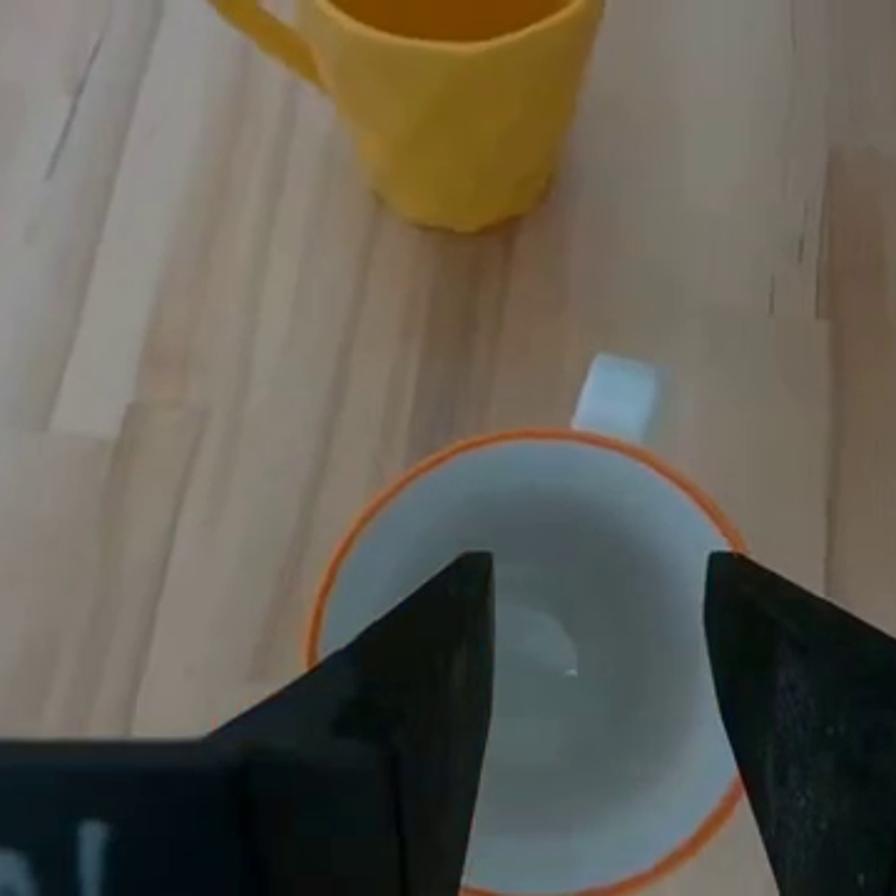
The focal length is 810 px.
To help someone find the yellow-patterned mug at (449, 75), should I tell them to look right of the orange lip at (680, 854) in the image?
no
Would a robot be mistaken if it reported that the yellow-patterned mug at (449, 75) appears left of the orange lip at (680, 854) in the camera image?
no
